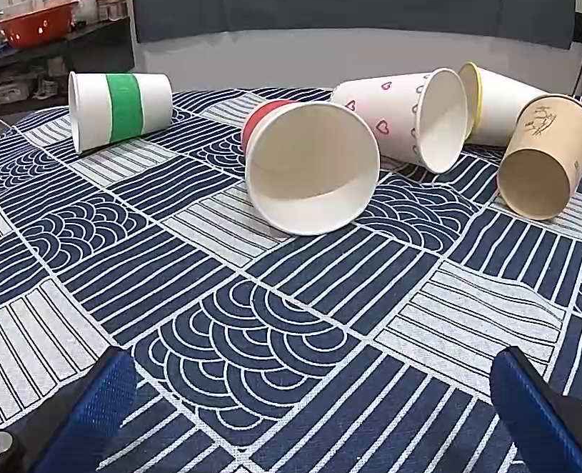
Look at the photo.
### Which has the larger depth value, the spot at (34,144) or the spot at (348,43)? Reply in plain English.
The spot at (348,43), it's more distant.

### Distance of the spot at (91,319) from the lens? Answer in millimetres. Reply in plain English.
The depth is 193 millimetres.

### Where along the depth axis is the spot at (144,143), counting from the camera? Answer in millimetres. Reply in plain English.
Maybe 375 millimetres.

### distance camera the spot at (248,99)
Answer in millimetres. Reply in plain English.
Around 459 millimetres.

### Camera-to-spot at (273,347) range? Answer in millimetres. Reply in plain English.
That's 180 millimetres.

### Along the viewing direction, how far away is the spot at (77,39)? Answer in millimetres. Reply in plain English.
Approximately 736 millimetres.

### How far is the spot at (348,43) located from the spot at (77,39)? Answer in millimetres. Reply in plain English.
They're about 625 millimetres apart.

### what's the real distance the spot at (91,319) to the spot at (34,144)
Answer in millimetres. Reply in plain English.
About 304 millimetres, straight-line.

